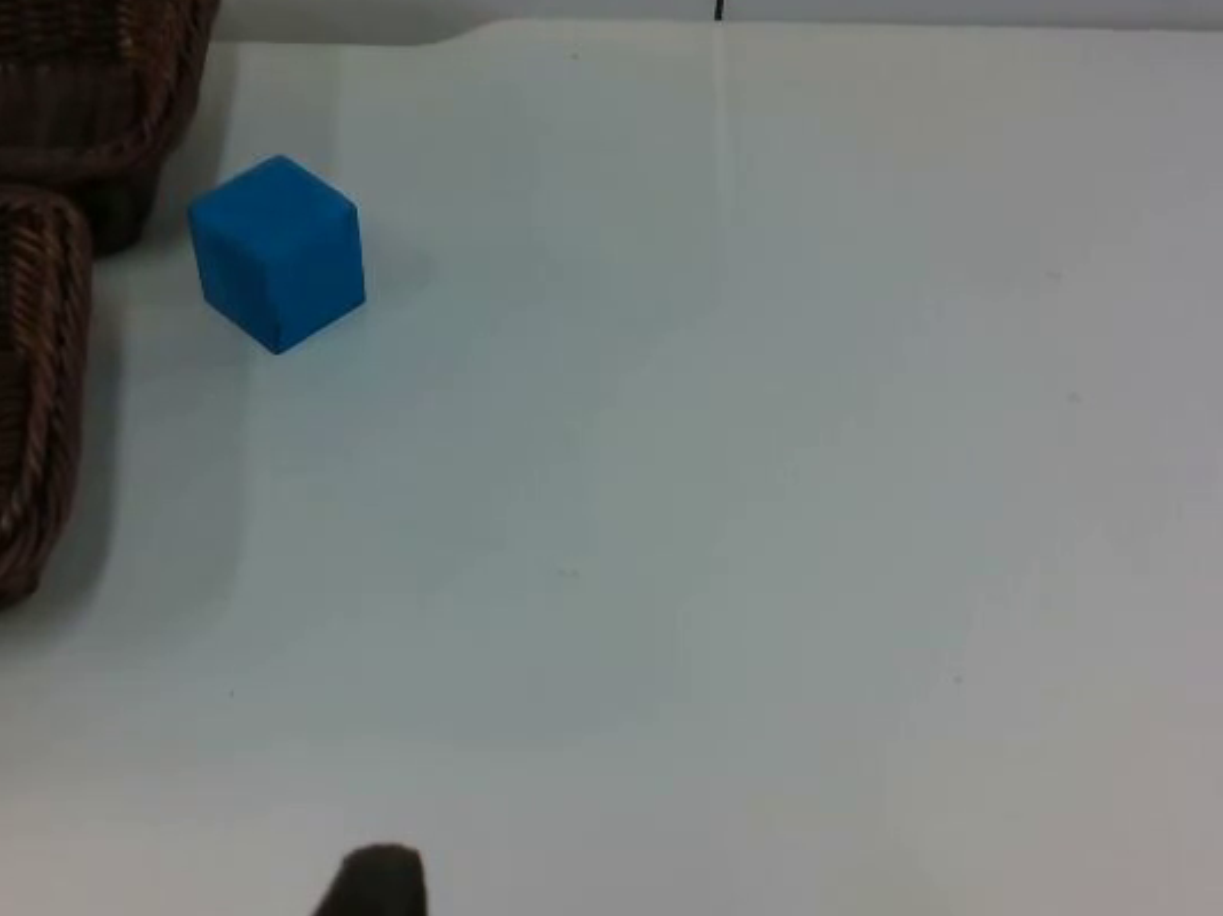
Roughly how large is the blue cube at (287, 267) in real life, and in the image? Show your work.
Real size ~ 6.6 cm
Edge pixels: (239, 178), (320, 326)
Size in the image = sqrt((320 - 239)**2 + (326 - 178)**2) = 169 px
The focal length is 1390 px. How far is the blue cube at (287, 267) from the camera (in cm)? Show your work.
Distance = focal length * real size / size in the image = 1390 * 6.6 / 169 = 54.3 cm
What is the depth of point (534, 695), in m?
0.462
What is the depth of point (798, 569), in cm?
49.5
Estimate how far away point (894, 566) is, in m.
0.496
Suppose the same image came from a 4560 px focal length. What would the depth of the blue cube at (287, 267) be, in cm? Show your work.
Distance = focal length * real size / size in the image = 4560 * 6.6 / 169 = 178.1 cm
